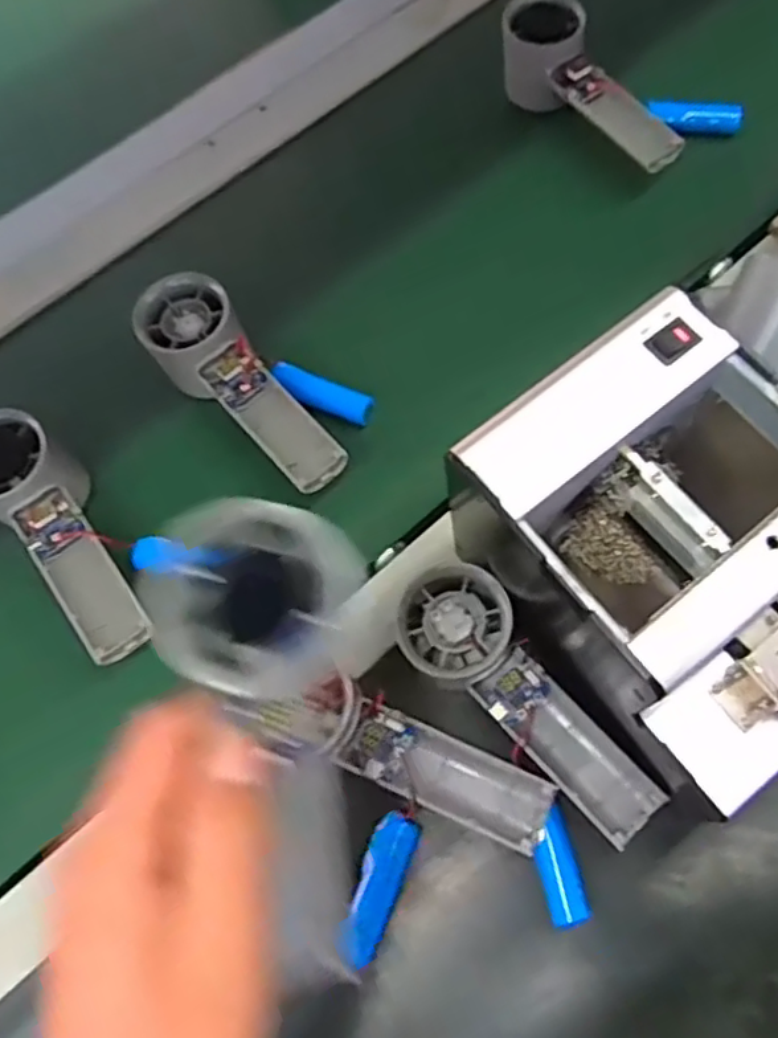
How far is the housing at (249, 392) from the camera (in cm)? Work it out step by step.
Edges: (155, 282), (324, 487)
Real size ≈ 15.6 cm
Apparent size = √((324 − 155)² + (487 − 282)²) = 266 px
Focal length ≈ 780 px
Depth = focal length × real size / apparent size = 780 × 15.6 / 266 = 45.7 cm
